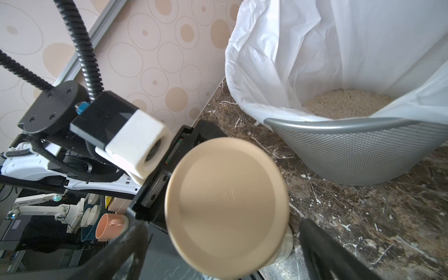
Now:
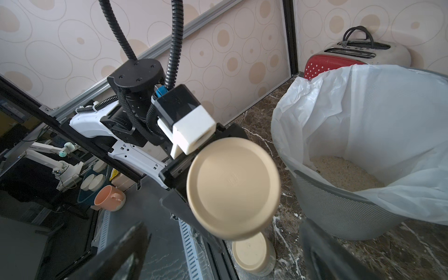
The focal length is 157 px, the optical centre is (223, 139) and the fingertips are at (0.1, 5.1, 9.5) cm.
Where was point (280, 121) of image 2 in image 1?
[238, 64]
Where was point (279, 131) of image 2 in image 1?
[239, 77]
